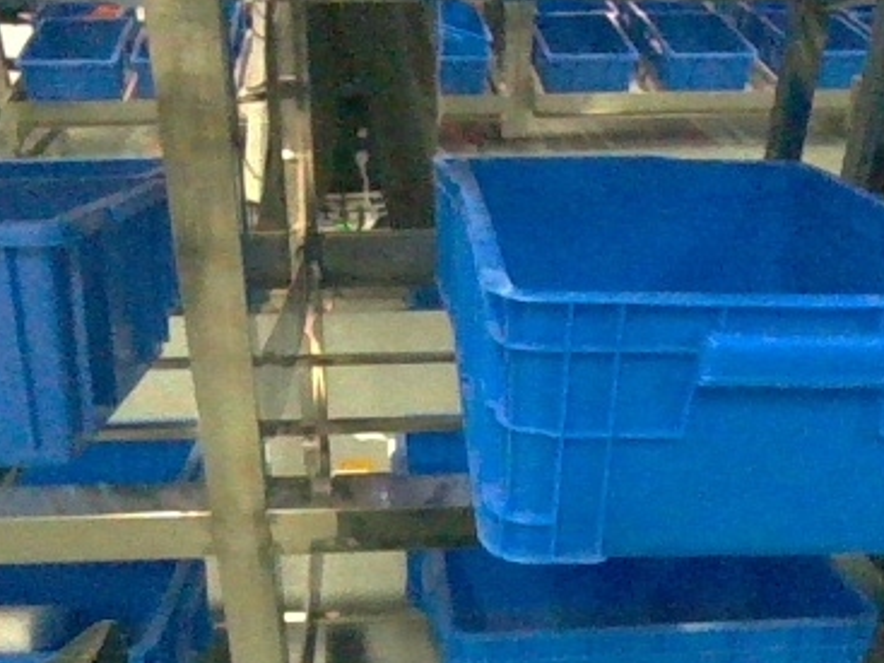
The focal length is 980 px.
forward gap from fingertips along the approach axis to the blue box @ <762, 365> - 36 centimetres
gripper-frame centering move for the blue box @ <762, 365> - 15 centimetres right, 16 centimetres down
